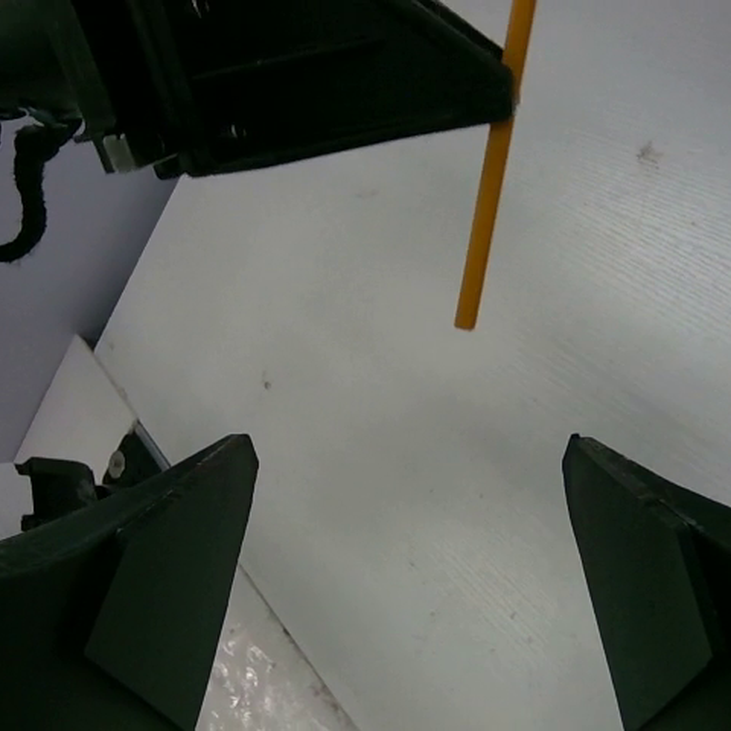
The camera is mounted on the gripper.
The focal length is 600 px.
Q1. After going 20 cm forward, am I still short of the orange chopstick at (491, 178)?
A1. no

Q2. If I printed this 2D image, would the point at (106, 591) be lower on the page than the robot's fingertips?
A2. yes

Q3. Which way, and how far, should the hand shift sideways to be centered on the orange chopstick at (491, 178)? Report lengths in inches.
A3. 0.9 right

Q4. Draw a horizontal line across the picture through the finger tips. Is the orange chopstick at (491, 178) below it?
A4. no

